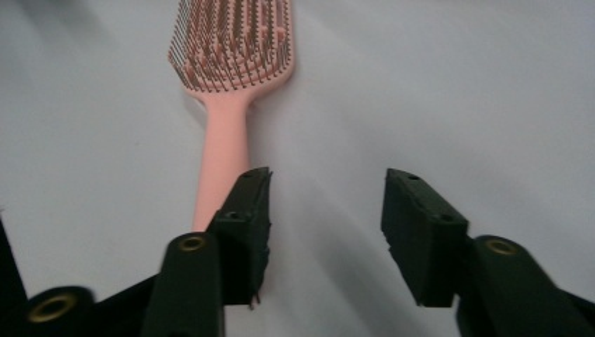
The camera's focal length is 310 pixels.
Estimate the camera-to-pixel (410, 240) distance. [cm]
Approximately 8.1 cm
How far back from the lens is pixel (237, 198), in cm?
Approximately 8.3 cm
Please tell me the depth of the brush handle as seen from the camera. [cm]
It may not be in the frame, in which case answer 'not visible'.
Approximately 14.5 cm
